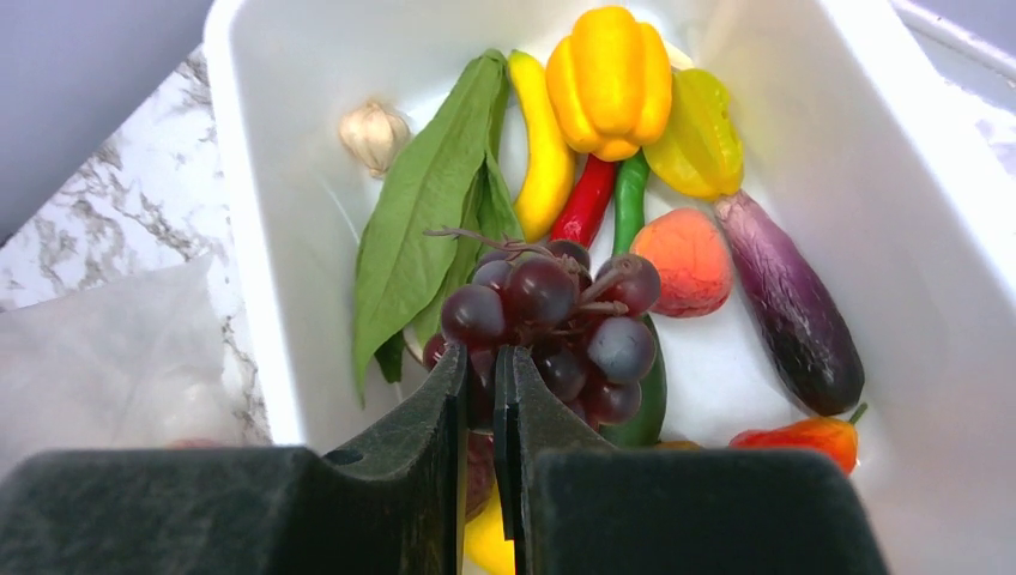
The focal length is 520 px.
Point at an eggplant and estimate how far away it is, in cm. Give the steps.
Location: (798, 320)
Endpoints: (735, 194), (843, 411)
Size in pixels = sqrt((843 - 735)^2 + (411 - 194)^2) = 242 px
Physical size: about 14.3 cm
Depth = focal length * physical size / size in pixels = 520 * 14.3 / 242 = 30.7 cm
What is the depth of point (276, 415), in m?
0.235
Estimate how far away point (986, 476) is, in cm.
21.8
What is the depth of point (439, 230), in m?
0.304
